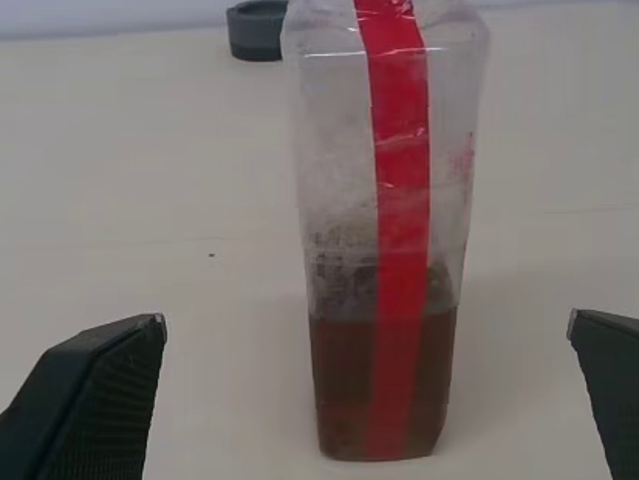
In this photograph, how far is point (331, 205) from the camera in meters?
0.156

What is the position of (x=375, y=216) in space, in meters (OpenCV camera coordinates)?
(0.014, -0.006, 0.155)

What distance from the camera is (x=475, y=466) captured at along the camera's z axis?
0.189 m

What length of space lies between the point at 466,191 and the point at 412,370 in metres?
0.054

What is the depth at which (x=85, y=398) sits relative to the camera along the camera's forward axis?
2.71 inches

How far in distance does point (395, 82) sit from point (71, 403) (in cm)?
10.0

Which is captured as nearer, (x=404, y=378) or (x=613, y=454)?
(x=613, y=454)

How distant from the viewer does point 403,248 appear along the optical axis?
0.159 m

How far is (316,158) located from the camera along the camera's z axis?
0.151m

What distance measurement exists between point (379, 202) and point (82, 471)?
10.2cm

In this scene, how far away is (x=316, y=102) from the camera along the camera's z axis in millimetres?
144

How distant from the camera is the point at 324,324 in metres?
0.172

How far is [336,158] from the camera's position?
150 millimetres

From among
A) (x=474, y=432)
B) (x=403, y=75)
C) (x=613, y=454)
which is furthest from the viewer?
(x=474, y=432)

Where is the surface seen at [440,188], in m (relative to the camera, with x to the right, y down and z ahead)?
(0.030, -0.013, 0.153)

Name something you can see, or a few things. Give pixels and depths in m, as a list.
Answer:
- drink [373,381]: 0.177 m

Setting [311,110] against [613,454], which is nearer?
[613,454]
